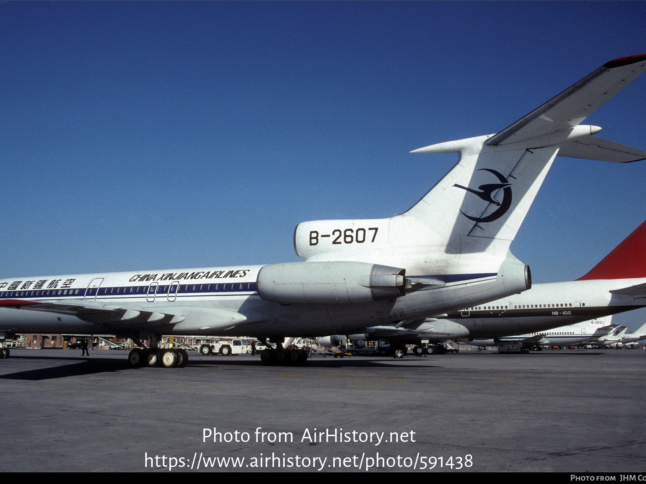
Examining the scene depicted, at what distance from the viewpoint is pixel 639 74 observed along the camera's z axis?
8.44 meters

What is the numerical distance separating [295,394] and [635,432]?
572 centimetres

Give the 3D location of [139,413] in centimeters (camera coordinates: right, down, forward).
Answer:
(-272, 255, 736)

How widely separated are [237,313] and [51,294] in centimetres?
968

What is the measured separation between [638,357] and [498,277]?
2665cm

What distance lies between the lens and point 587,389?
11013mm

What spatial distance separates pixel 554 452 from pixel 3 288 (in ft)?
82.6

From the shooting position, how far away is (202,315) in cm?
1794

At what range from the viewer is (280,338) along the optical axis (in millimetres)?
19833

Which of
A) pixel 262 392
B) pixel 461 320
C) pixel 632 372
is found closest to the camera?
pixel 262 392

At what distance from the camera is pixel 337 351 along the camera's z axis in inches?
1803

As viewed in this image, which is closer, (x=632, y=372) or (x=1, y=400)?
(x=1, y=400)

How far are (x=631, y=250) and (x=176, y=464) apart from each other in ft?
104

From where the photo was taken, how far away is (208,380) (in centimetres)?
1282

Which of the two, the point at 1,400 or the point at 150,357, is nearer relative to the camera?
the point at 1,400

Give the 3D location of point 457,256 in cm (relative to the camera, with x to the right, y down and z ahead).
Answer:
(368, 40, 1384)

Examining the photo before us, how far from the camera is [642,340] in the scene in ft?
237

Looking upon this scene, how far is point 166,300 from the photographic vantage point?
62.9ft

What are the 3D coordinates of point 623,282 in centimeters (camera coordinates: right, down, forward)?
(1747, 237, 2974)

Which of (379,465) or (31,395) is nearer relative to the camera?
(379,465)

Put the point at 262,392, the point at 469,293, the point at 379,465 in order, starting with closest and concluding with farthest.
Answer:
the point at 379,465
the point at 262,392
the point at 469,293

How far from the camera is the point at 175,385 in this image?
1160cm

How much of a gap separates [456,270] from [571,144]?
4.23m
